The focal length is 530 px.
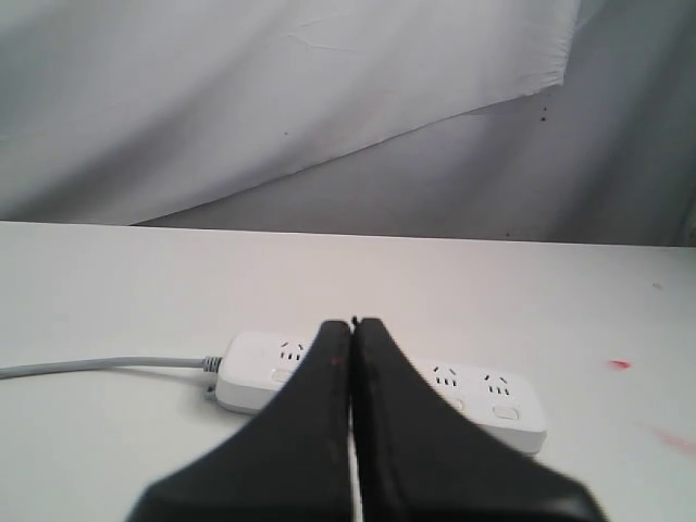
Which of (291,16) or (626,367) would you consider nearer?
(626,367)

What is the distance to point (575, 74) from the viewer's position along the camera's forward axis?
0.77 metres

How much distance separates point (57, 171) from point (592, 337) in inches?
26.42

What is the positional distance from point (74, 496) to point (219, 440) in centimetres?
9.0

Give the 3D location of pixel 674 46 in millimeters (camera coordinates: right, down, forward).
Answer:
(469, -272, 771)

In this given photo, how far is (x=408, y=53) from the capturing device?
711mm

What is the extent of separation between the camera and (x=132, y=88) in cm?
66.3

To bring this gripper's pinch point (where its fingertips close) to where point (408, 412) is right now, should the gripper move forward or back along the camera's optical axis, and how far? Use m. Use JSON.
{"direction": "back", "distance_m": 0.042}

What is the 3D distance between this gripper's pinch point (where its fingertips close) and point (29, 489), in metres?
0.29

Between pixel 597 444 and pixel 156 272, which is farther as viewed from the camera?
pixel 156 272

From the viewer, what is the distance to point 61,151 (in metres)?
0.68

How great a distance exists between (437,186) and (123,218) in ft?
1.51

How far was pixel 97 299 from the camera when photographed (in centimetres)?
48.9

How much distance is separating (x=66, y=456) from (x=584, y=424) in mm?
384

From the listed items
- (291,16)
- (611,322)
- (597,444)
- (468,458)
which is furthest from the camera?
(291,16)

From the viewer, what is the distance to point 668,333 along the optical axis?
0.61 metres

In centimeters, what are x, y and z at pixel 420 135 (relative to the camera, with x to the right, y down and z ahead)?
(10.8, -14.7, 77.7)

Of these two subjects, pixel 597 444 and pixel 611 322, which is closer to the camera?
pixel 597 444

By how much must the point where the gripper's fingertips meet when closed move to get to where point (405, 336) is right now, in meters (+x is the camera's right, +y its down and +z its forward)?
(0.055, 0.065, 0.398)

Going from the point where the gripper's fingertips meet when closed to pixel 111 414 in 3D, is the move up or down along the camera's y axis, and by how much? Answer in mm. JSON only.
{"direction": "down", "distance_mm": 91}

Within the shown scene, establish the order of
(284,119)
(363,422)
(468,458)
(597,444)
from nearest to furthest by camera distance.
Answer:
(468,458) → (363,422) → (597,444) → (284,119)

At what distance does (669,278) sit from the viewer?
2.491 feet

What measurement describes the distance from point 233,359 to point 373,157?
1.480 feet

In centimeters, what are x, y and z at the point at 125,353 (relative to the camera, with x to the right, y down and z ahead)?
(-17.5, 9.3, 42.9)

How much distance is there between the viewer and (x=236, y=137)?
726 millimetres

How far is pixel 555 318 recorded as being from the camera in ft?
1.97

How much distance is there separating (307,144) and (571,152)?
41.1 cm
